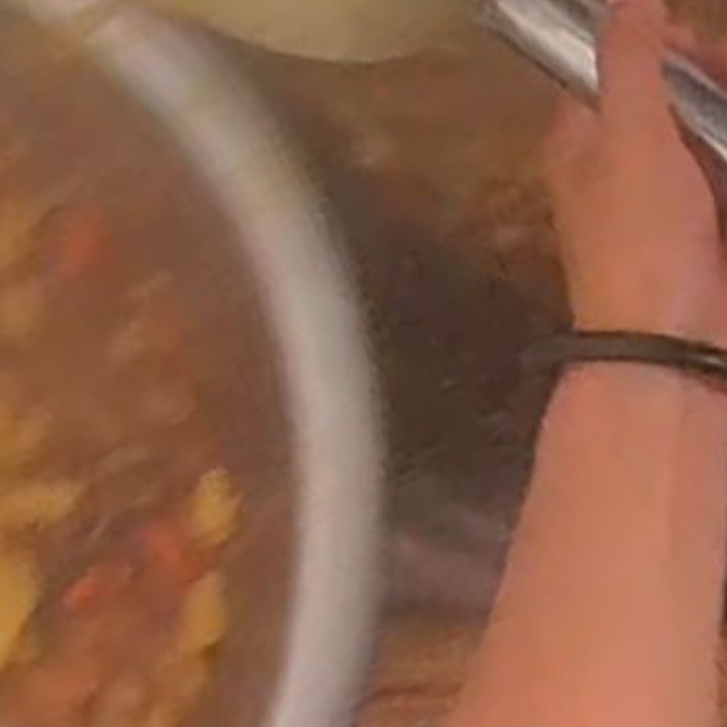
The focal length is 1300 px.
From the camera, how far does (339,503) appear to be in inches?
19.39

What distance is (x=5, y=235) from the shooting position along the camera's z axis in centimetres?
63.6

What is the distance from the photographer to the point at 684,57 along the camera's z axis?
0.417 meters

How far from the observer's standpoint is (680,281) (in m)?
0.377

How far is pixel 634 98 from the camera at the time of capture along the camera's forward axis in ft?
1.272

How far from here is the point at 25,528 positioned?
59.1cm

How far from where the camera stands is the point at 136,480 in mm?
604

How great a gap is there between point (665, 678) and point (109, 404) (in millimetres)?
324

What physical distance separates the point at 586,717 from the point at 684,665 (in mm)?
33

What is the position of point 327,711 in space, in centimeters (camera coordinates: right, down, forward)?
(-1.4, 12.3, 47.7)

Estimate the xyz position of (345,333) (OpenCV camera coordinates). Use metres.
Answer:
(-0.007, -0.012, 0.507)

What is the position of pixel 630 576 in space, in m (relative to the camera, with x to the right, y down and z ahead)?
(0.074, 0.058, 0.375)

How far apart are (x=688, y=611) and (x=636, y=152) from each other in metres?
0.131

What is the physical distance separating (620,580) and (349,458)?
0.146m

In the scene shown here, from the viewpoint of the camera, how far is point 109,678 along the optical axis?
58.4cm

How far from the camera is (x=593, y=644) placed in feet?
1.207

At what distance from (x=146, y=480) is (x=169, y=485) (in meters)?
0.011
